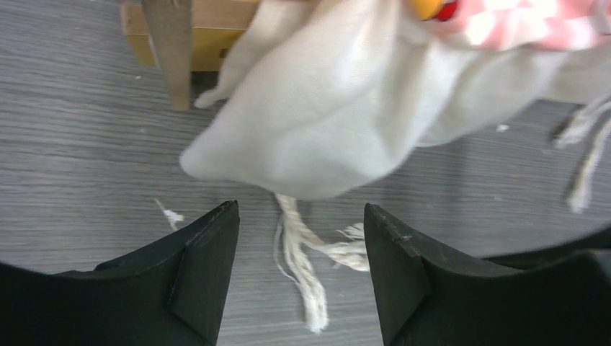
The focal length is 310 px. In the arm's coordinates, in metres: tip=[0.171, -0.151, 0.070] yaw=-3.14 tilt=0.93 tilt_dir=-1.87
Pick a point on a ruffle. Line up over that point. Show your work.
Ruffle: at (318, 122)
Where the gripper would land: (267, 202)
Error right in the image ≈ -0.011 m, after correcting for the viewing angle (in raw pixels, the point is right of the landing spot)
Error up in the image ≈ 0.035 m
Image right, in the arm's axes = (cos(yaw), sin(yaw)) = (cos(-3.14), sin(-3.14)) = (-1.000, -0.002)
Image up, in the arm's axes = (-sin(yaw), cos(yaw)) = (0.002, -1.000)
Move = error right × image right + error up × image up = -0.011 × (-1.000, -0.002) + 0.035 × (0.002, -1.000) = (0.011, -0.035) m
New position = tip + move = (0.171, -0.151) + (0.011, -0.035) = (0.182, -0.186) m
Distance to move = √(0.011² + (-0.035)²) = 0.037 m
Lined up before the move (within 0.02 m)? 0.037 ≥ 0.02, so no
